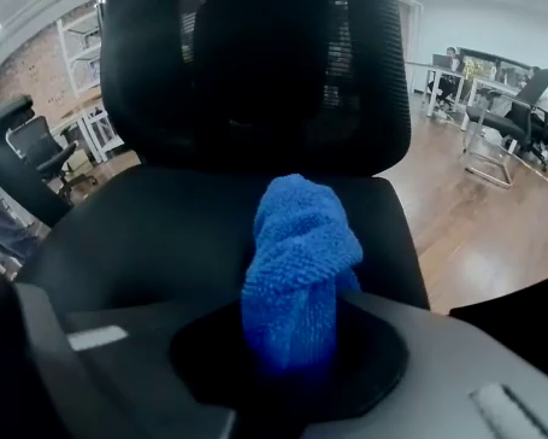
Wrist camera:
Query: Give me the range from the camera to the cloth located at x=296, y=267. I need it in cm.
Result: About 7.1cm.
Query: What's the depth to the surface at x=305, y=352 in cm?
Result: About 6.9cm.
Query: Where along the depth axis is the surface at x=294, y=351, counting from the camera in cm?
Result: About 6.9cm.
Query: What distance is the surface at x=426, y=256 from the camera at in cm?
Result: About 64.3cm.
Query: How far away does the surface at x=419, y=175 sit from the point where this was shot in cm?
Result: About 104.8cm.
Query: The surface at x=354, y=111 and the surface at x=442, y=127: which one is nearer to the camera?
Result: The surface at x=354, y=111.
Query: Judging from the image, how far is the surface at x=426, y=256 from the cloth located at x=296, y=267 in cm?
Result: About 88.0cm.
